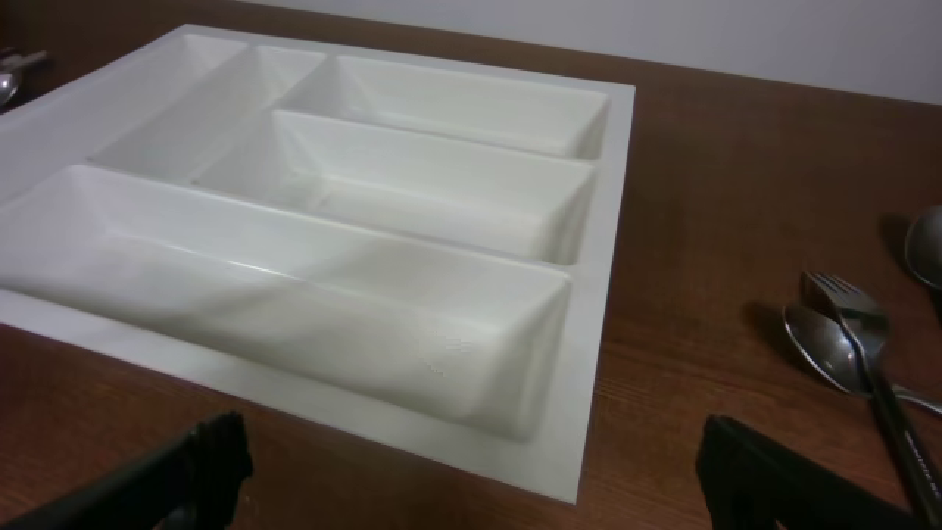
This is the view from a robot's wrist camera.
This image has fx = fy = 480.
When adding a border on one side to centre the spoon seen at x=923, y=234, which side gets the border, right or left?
right
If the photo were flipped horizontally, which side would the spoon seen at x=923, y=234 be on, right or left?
left
